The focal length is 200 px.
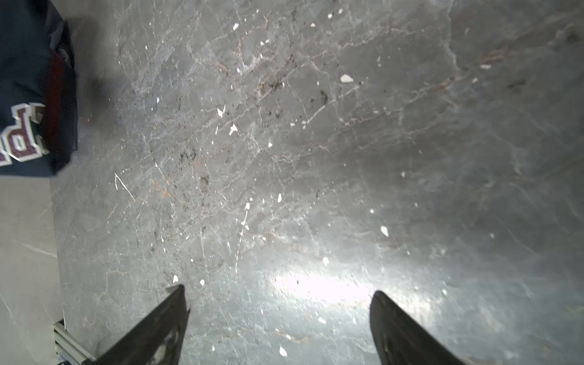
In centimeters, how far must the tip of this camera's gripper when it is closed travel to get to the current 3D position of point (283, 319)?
11.5

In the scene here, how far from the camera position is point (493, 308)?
117 mm

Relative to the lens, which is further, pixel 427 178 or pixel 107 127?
pixel 107 127

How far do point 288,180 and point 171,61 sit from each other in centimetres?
20.1

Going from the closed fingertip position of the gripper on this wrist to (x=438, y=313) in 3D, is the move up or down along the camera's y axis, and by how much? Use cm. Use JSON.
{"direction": "down", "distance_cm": 2.8}

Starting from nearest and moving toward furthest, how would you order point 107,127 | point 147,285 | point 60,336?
point 147,285
point 107,127
point 60,336

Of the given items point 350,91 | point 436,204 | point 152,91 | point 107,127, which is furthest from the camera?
point 107,127

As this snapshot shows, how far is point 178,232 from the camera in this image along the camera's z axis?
25.5 centimetres

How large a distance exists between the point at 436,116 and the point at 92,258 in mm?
557

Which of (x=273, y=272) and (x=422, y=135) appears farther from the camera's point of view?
(x=273, y=272)

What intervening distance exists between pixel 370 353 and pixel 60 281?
2.289ft

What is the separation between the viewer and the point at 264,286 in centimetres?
19.6

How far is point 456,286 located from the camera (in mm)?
125

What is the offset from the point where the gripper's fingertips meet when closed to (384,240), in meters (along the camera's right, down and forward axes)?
(0.073, -0.012, 0.049)

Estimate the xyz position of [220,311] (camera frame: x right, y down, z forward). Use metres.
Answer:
(-0.068, 0.135, 0.227)

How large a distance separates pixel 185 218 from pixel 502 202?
0.27m

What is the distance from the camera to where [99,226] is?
367 millimetres

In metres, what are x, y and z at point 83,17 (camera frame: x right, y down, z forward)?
(-0.339, -0.266, 0.351)

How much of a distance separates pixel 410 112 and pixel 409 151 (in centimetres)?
2.4

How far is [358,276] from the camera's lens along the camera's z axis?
0.15m

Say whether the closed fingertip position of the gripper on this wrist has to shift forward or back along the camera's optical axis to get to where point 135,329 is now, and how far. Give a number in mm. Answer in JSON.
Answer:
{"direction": "back", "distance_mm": 31}

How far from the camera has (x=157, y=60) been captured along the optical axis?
0.26 m

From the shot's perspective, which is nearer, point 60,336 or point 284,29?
point 284,29

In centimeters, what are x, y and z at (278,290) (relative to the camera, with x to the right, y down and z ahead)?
(-0.3, 9.4, 18.8)

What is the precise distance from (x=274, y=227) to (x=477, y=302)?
142 millimetres

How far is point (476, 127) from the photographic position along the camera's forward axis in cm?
11.7

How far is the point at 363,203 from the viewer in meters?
0.15
